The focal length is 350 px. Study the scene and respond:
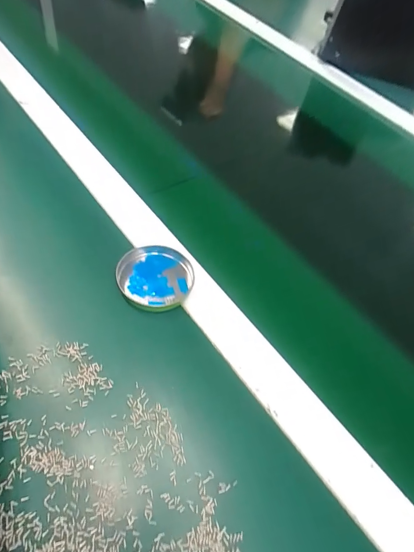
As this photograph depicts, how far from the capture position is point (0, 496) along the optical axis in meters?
0.18

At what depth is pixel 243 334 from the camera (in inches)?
11.39

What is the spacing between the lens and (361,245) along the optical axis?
1197mm

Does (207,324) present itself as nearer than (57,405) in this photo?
No

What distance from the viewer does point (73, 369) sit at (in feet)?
0.80

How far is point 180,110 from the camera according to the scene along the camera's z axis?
1.30m

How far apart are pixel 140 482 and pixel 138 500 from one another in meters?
0.01

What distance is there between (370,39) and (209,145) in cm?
82.7

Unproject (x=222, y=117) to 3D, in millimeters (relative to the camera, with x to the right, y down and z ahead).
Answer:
(42, -527, 1300)

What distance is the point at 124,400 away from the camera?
236 millimetres

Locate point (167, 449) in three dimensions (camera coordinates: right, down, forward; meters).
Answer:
(-0.028, 0.119, 0.221)

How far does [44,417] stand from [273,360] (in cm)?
17.7

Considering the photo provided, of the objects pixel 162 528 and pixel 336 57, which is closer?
pixel 162 528

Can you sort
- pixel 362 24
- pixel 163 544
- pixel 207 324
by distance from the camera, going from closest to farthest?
pixel 163 544 → pixel 207 324 → pixel 362 24

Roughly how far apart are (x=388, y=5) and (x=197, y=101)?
746 millimetres

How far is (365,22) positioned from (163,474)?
2.258ft

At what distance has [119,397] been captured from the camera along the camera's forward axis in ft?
0.78

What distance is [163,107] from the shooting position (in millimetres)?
1311

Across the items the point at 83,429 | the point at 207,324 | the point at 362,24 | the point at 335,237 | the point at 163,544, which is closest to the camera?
the point at 163,544

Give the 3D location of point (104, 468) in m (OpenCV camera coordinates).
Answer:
(-0.068, 0.127, 0.206)

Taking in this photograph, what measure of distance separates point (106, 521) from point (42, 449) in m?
0.06

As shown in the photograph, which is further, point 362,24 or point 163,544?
point 362,24

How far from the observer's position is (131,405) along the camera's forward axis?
0.770ft
